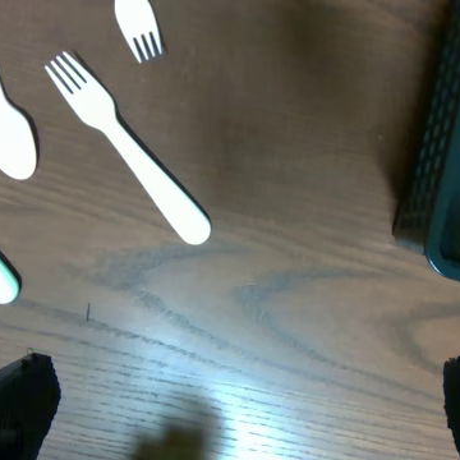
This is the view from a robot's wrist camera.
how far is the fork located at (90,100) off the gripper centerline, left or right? 4.3 inches left, approximately.
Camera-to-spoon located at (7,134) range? I'd say 11.4 inches.
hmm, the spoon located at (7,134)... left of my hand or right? I'd say left.
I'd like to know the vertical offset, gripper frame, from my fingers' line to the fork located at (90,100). Go 1.0 inches up.
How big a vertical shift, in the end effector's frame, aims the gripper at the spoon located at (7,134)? Should be 0.2 inches up.
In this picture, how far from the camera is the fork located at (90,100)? Somewhere near 11.5 inches.
